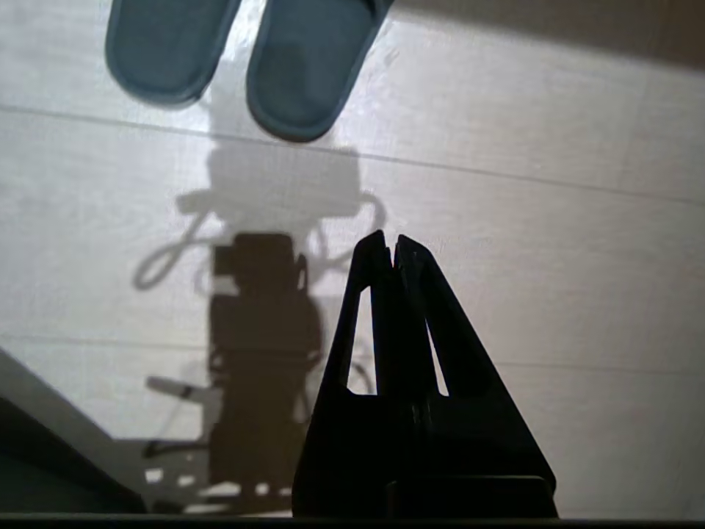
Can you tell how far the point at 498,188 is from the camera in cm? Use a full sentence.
The camera depth at the point at 498,188 is 45.1 centimeters.
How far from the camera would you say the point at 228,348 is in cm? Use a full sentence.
The image puts the point at 228,348 at a depth of 45.3 centimeters.
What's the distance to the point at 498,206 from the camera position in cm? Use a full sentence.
The depth of the point at 498,206 is 45.7 centimeters.
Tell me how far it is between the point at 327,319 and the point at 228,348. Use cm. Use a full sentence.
Measured point to point, the point at 327,319 and the point at 228,348 are 9.9 centimeters apart.
